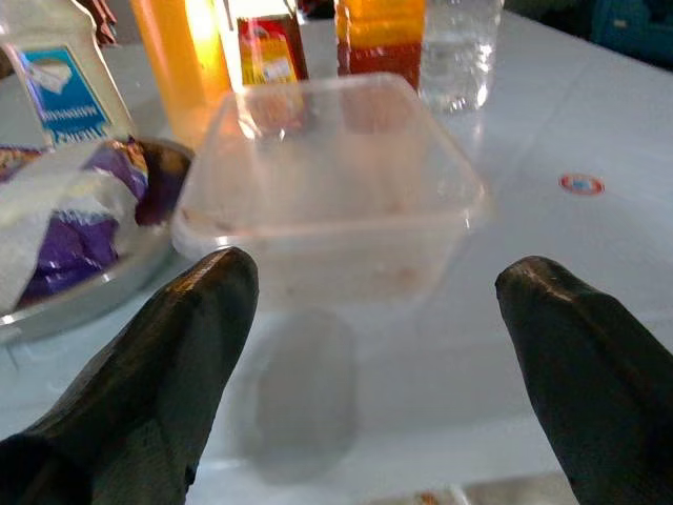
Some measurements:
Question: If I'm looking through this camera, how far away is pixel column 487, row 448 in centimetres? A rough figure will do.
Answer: 13

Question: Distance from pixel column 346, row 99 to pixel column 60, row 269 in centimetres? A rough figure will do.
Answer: 19

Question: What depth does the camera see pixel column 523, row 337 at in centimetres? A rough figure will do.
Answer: 9

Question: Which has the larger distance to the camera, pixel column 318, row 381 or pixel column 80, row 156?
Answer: pixel column 80, row 156

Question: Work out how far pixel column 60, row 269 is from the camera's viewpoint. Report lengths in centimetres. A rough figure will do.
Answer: 17

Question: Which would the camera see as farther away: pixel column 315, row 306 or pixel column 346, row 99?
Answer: pixel column 346, row 99

